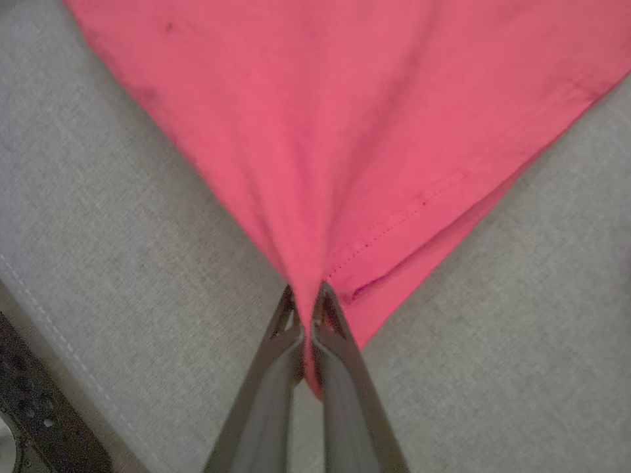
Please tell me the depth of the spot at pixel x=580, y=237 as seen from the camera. Its depth is about 170 mm.
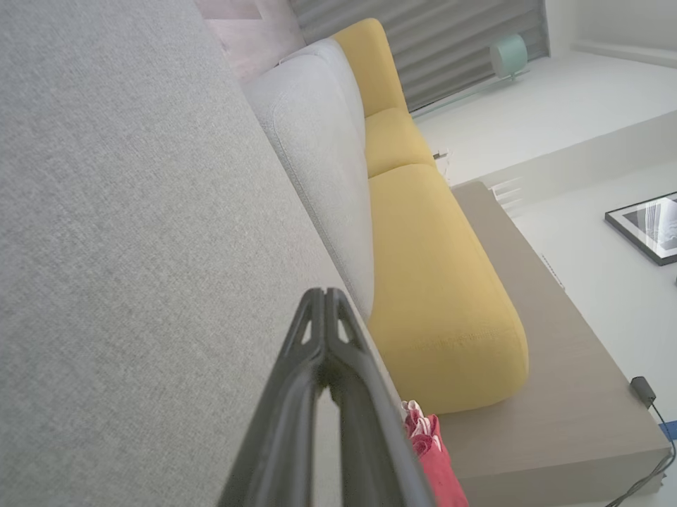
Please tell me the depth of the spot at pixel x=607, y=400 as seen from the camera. Its depth is about 844 mm.
